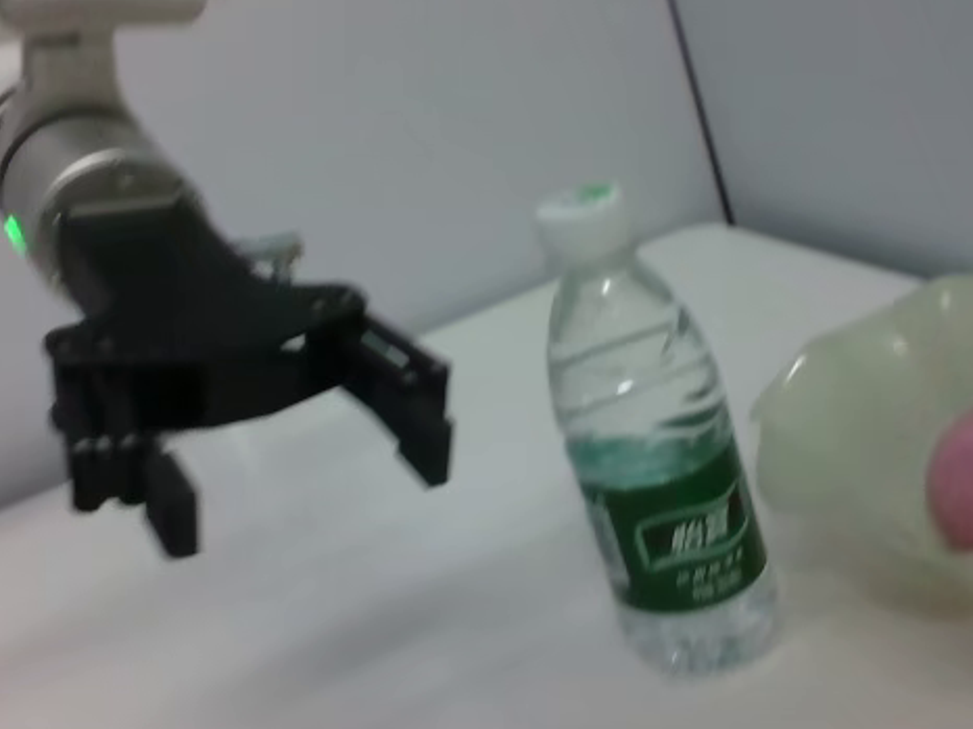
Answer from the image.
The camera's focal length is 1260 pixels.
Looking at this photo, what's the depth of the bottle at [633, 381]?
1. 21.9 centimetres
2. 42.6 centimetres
2. 42.6 centimetres
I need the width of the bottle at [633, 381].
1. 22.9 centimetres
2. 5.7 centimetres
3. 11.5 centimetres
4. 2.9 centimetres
2. 5.7 centimetres
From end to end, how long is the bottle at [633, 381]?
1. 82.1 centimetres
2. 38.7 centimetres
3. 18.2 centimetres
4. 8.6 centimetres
3. 18.2 centimetres
